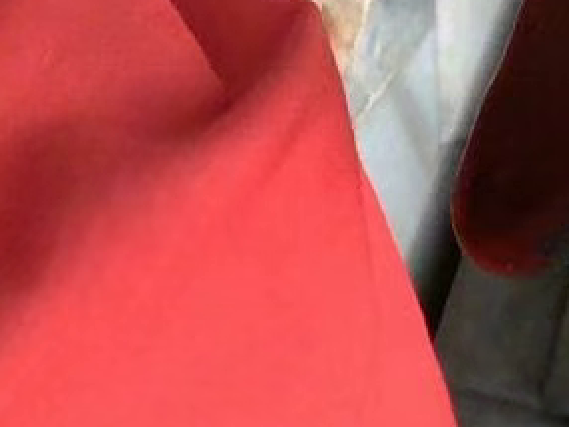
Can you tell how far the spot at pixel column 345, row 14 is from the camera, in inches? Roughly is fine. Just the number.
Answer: 33
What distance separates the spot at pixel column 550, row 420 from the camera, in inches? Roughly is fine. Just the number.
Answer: 31
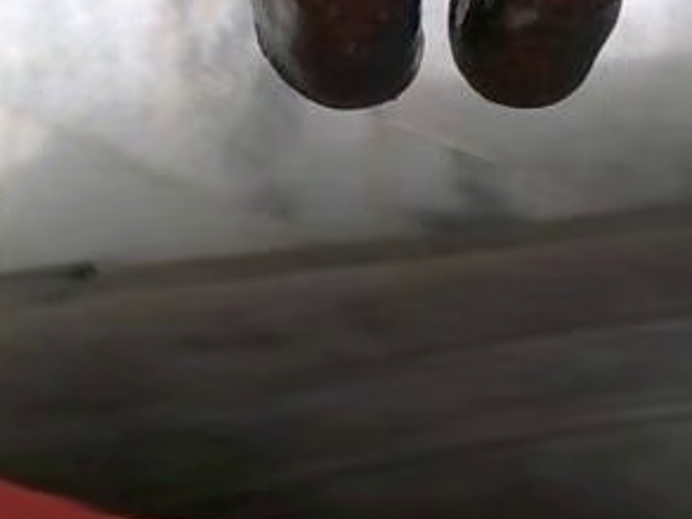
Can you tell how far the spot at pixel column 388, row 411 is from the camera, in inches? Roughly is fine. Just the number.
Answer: 12
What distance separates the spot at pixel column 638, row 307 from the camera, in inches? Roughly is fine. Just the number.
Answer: 13
